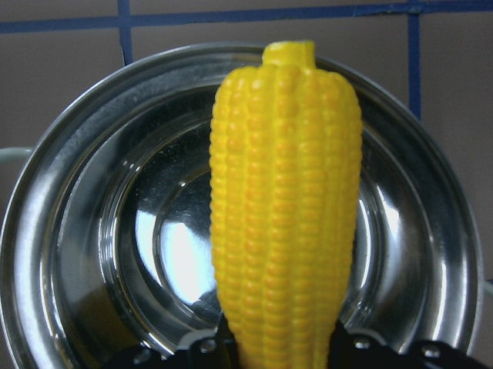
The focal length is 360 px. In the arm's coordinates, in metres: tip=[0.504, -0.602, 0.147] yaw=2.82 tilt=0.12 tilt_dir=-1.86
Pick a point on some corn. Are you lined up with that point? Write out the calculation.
Corn: at (286, 124)
Where the gripper would land: (274, 314)
Offset right in the picture ≈ 0.003 m
Offset up in the picture ≈ 0.077 m
Picture right, in the arm's axes = (cos(yaw), sin(yaw)) = (cos(2.82), sin(2.82)) = (-0.949, 0.316)
Picture up, in the arm's axes = (-sin(yaw), cos(yaw)) = (-0.316, -0.949)
Move = offset right * picture right + offset up * picture up = 0.003 * (-0.949, 0.316) + 0.077 * (-0.316, -0.949) = (-0.027, -0.072) m
Target = tip + move = (0.504, -0.602) + (-0.027, -0.072) = (0.477, -0.674) m
Distance to move = sqrt((-0.027)^2 + (-0.072)^2) = 0.077 m
Lined up (within 0.02 m)? 0.077 >= 0.02, so no
